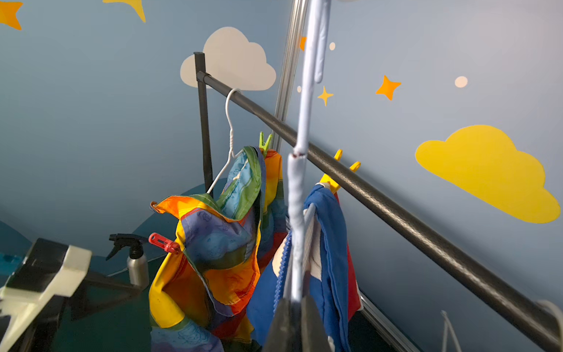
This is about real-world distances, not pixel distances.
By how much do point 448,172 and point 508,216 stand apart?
0.128 metres

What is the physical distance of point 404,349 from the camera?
0.672 m

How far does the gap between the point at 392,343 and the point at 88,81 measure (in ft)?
3.253

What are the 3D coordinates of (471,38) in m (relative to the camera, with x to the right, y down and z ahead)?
(0.368, -0.248, 0.462)

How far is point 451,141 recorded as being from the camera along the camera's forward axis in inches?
20.36

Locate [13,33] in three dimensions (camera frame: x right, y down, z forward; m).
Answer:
(-0.494, -0.244, 0.472)

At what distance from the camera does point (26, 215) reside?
0.601m

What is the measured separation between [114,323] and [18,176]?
1.281 ft

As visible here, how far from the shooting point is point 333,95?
0.748 meters

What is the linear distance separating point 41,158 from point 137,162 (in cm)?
18.7

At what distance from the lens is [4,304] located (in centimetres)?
22.3

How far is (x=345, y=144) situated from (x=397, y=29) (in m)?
0.298

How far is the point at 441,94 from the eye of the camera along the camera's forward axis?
1.698 ft

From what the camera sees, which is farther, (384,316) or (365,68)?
(384,316)

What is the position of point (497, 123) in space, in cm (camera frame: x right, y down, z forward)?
(41.0, -9.2, 45.1)

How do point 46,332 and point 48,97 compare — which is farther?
point 48,97

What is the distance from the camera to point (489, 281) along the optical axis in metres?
0.177

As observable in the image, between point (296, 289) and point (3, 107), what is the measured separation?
0.711 m

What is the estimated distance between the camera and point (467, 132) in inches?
19.37

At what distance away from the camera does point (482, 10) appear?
444 mm

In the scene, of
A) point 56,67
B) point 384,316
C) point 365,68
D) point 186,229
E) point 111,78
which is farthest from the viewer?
point 384,316

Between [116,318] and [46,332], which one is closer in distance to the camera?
[46,332]

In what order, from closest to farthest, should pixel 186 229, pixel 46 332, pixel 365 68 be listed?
pixel 46 332
pixel 186 229
pixel 365 68
